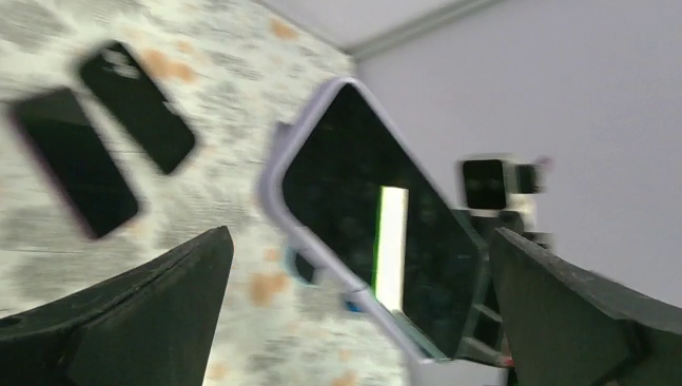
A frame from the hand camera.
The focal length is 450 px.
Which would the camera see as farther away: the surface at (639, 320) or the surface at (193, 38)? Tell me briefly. The surface at (193, 38) is the farther one.
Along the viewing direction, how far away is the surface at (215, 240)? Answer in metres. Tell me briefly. 0.135 meters, roughly.
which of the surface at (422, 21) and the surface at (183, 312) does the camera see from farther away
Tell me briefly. The surface at (422, 21) is farther.
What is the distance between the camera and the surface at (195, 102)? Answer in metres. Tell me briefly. 0.598 meters or so.
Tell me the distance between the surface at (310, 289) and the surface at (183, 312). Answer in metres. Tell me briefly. Around 0.610 meters.
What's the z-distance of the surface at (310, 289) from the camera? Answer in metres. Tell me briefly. It's 0.710 meters away.
